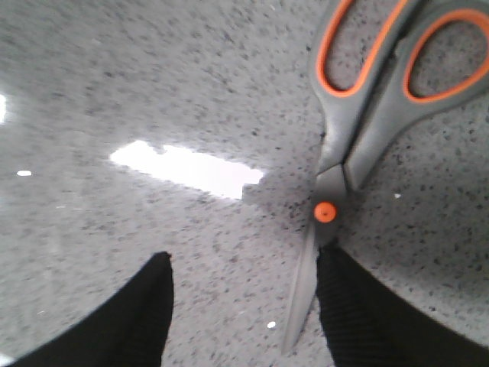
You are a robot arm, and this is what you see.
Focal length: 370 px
From the wrist camera view, is the scissors @ (x=359, y=130) on the gripper's left side? Yes or no?
=> no
Vertically, in the tool's frame, how far is it from the tool tip's line to the scissors @ (x=359, y=130)?
=> 29 mm up relative to the gripper axis.
tcp to the scissors @ (x=359, y=130) along the approach axis, how far
=> Something like 72 mm.
